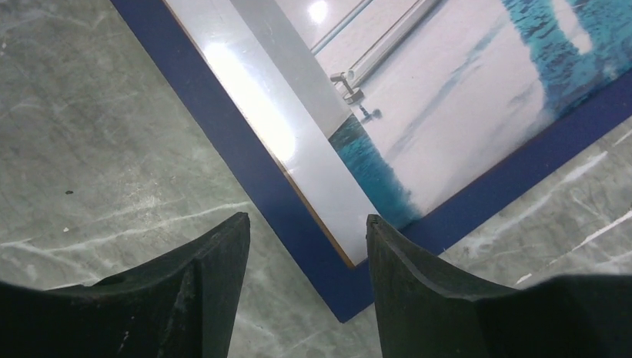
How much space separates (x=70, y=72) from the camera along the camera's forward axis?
177mm

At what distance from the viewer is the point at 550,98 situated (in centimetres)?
18.4

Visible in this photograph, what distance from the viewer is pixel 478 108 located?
0.183 meters

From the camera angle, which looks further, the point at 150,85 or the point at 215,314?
the point at 150,85

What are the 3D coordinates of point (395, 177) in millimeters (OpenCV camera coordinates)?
(43, -1, 181)

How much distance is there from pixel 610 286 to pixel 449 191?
6.16 inches

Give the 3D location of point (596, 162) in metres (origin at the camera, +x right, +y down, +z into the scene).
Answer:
(0.168, -0.010, 0.197)

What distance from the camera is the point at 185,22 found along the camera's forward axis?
17.9cm

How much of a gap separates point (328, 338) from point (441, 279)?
5.34 inches

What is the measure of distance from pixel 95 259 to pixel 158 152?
6.8cm

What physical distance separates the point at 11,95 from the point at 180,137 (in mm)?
90

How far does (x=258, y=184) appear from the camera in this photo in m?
0.179

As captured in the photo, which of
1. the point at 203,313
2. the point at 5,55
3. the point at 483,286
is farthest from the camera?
the point at 5,55

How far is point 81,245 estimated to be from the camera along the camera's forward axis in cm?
18.1

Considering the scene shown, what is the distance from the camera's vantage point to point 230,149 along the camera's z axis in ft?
0.582

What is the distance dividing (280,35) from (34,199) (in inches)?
6.27

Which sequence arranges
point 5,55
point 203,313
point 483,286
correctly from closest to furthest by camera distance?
point 483,286
point 203,313
point 5,55

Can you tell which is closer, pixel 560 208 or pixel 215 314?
pixel 215 314

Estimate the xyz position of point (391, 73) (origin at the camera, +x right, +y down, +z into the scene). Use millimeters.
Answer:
(41, -57, 181)

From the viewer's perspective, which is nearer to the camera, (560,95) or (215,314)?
(215,314)

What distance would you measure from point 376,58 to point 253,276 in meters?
0.138

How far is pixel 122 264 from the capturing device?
18.3 cm

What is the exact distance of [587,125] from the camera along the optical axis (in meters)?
0.179
